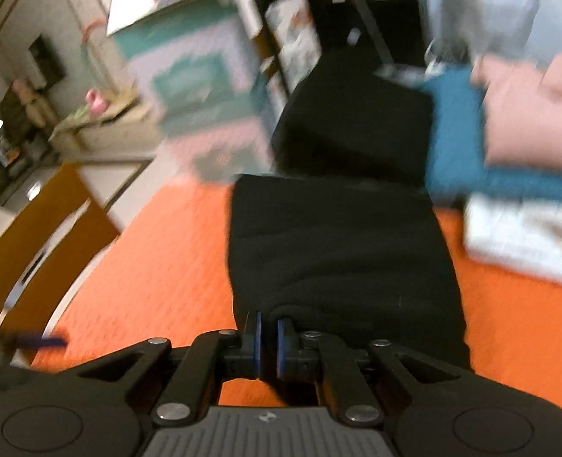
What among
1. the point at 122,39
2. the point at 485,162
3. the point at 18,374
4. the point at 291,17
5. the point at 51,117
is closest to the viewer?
the point at 18,374

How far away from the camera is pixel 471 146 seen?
1.038 ft

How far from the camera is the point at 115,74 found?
2.620 meters

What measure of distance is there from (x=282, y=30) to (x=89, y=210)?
0.561 m

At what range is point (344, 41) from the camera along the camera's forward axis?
740 mm

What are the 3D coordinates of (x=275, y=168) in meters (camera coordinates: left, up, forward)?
(0.009, 0.094, 0.500)

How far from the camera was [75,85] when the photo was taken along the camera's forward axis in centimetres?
296.1

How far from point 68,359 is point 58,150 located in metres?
4.464

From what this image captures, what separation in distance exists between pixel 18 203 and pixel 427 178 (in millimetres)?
4646

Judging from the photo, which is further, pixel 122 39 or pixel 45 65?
pixel 45 65

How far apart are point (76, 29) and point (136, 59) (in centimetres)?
321.1

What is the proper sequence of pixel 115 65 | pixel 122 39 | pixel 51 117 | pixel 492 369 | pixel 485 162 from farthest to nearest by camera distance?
1. pixel 51 117
2. pixel 115 65
3. pixel 122 39
4. pixel 485 162
5. pixel 492 369

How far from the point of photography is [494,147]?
10.63 inches

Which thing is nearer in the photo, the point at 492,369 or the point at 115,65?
the point at 492,369

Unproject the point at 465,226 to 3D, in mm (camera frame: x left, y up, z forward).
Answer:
(-205, 3, 314)

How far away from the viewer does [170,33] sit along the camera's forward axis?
0.345m

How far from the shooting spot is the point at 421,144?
34.8cm

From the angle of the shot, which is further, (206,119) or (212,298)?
(206,119)

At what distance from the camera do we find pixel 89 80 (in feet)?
9.230

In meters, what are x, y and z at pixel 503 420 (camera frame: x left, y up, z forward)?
(-0.045, -0.038, 0.044)

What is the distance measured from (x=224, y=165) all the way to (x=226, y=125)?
0.246 ft

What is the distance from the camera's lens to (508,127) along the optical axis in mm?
255

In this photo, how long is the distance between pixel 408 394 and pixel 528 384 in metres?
0.274
